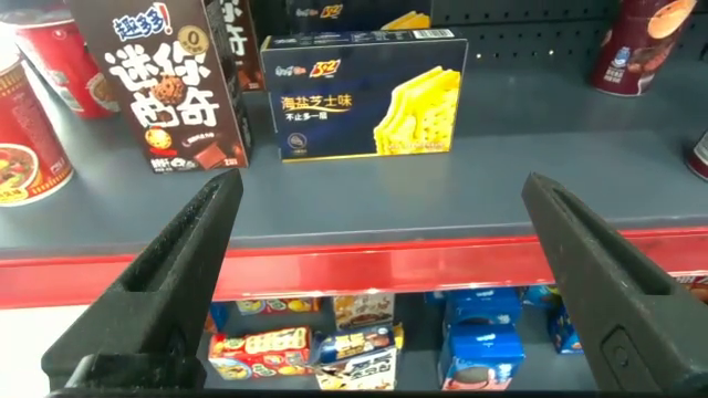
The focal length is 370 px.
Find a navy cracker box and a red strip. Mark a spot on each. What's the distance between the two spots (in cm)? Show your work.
Navy cracker box: at (365, 98), depth: about 30.1 cm
Red strip: at (376, 260), depth: about 26.8 cm
Difference in the image plane: about 12.7 cm
Depth difference = 30.1 - 26.8 = 3.3 cm
Total distance = sqrt(difference in the image plane^2 + depth difference^2) = sqrt(12.7^2 + 3.3^2) = 13.1 cm
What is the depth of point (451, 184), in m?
0.311
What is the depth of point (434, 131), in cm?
32.8
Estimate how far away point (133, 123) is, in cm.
29.2
